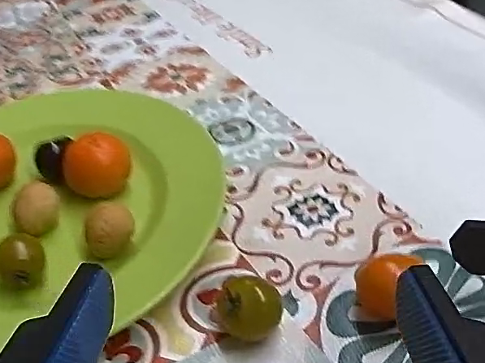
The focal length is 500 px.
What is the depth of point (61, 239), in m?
0.250
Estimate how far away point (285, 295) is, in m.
0.227
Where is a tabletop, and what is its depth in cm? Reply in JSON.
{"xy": [383, 44], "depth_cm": 44.8}
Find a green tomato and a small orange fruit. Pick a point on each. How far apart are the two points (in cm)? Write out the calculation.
Green tomato: pixel (250, 305), depth ~ 19.7 cm
Small orange fruit: pixel (383, 283), depth ~ 20.2 cm
Gap across the image ~ 5.7 cm
Depth gap = 20.2 - 19.7 = 0.5 cm
Distance = sqrt(gap across the image**2 + depth gap**2) = sqrt(5.7**2 + 0.5**2) = 5.7 cm
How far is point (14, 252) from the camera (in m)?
0.213
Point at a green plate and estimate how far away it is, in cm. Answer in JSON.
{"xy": [172, 232], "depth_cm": 24.1}
